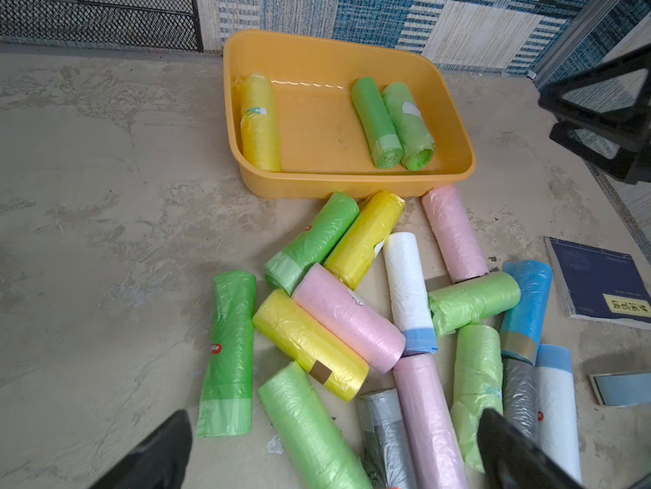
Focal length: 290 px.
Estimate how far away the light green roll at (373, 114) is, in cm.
46.3
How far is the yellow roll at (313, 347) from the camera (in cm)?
28.8
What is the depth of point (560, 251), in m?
0.490
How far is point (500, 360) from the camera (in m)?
0.341
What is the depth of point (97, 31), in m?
0.408
